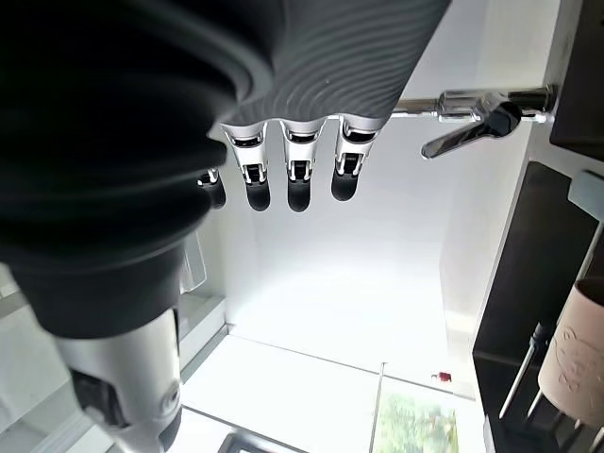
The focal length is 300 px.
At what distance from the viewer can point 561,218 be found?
468 millimetres

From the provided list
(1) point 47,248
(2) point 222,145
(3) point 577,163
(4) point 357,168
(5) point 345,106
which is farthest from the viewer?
(3) point 577,163

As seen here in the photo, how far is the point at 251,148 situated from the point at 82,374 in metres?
0.119

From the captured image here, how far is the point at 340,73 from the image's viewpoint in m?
0.078

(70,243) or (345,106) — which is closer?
(70,243)

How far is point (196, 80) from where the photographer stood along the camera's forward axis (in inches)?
2.06

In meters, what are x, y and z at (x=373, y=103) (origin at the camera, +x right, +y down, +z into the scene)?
(0.027, -0.044, 0.095)

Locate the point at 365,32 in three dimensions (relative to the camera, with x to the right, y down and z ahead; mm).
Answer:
(18, -48, 68)

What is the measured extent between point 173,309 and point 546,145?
1.884ft

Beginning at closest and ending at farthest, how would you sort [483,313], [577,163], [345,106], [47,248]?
[47,248] < [345,106] < [577,163] < [483,313]

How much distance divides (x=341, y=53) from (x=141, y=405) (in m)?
0.095

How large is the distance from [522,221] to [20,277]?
25.14 inches

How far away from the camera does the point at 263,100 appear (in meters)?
0.082

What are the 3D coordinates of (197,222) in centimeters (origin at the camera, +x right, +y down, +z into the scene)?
(-1.8, -0.4, 6.1)

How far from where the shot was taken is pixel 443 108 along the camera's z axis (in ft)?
1.491

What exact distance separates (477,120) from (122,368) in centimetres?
51.7

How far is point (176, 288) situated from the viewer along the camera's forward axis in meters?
0.064

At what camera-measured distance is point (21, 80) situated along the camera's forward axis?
4.1 centimetres

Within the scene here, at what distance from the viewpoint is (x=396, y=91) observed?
0.094 meters

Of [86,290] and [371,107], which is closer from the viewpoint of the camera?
[86,290]

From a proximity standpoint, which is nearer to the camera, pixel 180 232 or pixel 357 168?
pixel 180 232

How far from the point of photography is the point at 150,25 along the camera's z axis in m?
0.044
